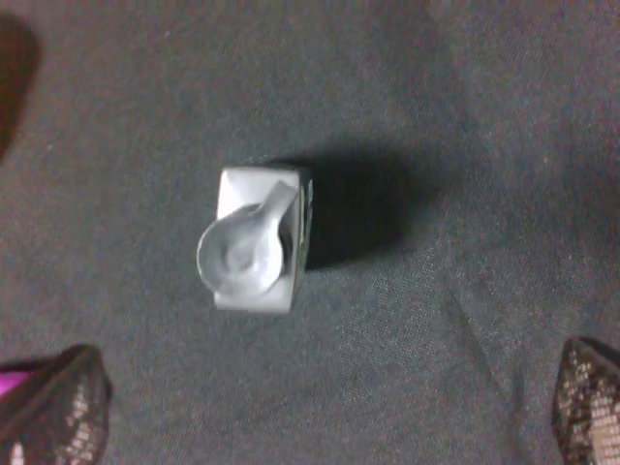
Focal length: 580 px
> Depth to the bottle at x=254, y=243, please. Round it.
21 centimeters.
> Point x=212, y=325: less than 10 centimeters from camera?
Nope.
> What is the true 3D distance from point x=166, y=158 to the bottle at x=254, y=243? Round it.
16 centimeters.
> How far do you reckon point x=161, y=64 is from point x=536, y=20? Round it.
21 centimeters.
> How much distance separates the camera from point x=536, y=20? Round it.
32 centimeters.
